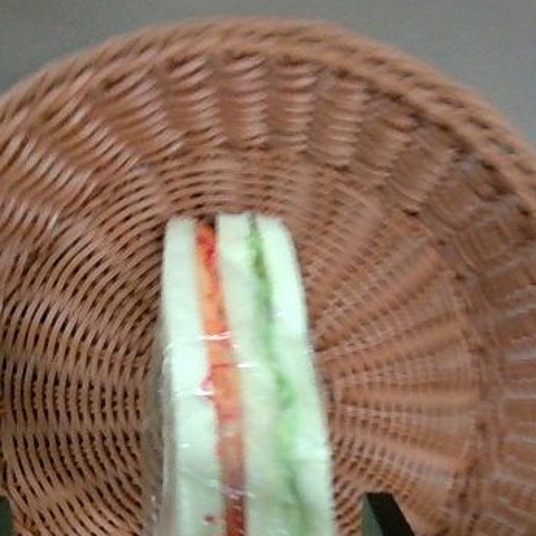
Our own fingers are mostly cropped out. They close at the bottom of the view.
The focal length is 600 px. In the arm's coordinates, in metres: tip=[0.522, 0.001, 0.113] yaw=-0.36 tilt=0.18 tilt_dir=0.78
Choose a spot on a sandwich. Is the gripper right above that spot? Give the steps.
Sandwich: at (237, 439)
Going straight down, the gripper lands at: (229, 506)
Offset right in the image ≈ 0.003 m
Offset up in the image ≈ 0.018 m
Image right, in the arm's axes = (cos(yaw), sin(yaw)) = (cos(-0.36), sin(-0.36)) = (0.936, -0.352)
Image up, in the arm's axes = (-sin(yaw), cos(yaw)) = (0.352, 0.936)
Move = offset right · image right + offset up · image up = 0.003 · (0.936, -0.352) + 0.018 · (0.352, 0.936) = (0.009, 0.016) m
Goal = tip + move = (0.522, 0.001) + (0.009, 0.016) = (0.531, 0.017) m
Length of the move = √(0.009² + 0.016²) = 0.018 m
Lined up (within 0.02 m)? 0.018 < 0.02, so yes
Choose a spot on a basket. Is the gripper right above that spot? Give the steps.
Basket: at (6, 254)
Going straight down, the gripper lands at: (229, 506)
Offset right in the image ≈ -0.088 m
Offset up in the image ≈ 0.081 m
Image right, in the arm's axes = (cos(yaw), sin(yaw)) = (cos(-0.36), sin(-0.36)) = (0.936, -0.352)
Image up, in the arm's axes = (-sin(yaw), cos(yaw)) = (0.352, 0.936)
Move = offset right · image right + offset up · image up = -0.088 · (0.936, -0.352) + 0.081 · (0.352, 0.936) = (-0.054, 0.107) m
Goal = tip + move = (0.522, 0.001) + (-0.054, 0.107) = (0.468, 0.108) m
Length of the move = √((-0.054)² + 0.107²) = 0.120 m
Lined up (within 0.02 m)? 0.120 ≥ 0.02, so no
